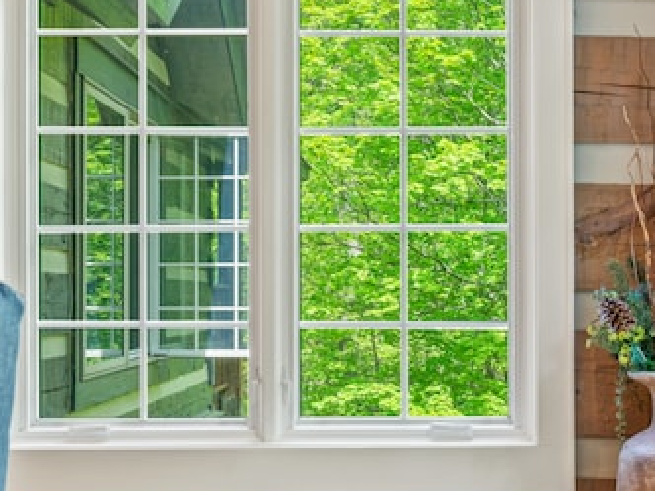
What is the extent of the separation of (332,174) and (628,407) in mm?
1111

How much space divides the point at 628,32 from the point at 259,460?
5.40ft

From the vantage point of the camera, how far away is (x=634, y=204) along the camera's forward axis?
2878 mm

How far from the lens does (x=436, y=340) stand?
2993mm

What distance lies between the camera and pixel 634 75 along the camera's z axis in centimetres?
290

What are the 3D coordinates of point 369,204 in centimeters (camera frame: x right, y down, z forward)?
(13, -12, 303)

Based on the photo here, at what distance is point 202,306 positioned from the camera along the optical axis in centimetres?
308

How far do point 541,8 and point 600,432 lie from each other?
4.08 ft

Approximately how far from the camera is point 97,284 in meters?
3.12

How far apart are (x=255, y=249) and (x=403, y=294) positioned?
46cm

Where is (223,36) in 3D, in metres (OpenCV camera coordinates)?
(-0.30, -0.62, 3.10)

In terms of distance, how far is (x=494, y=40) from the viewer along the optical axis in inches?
119

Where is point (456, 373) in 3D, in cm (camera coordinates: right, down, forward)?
(38, 38, 298)

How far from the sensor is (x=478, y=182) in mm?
3004

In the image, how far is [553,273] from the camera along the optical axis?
288cm

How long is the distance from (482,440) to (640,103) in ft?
3.57

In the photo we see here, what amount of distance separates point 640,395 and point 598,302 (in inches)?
12.6

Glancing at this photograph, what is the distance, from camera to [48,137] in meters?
3.16
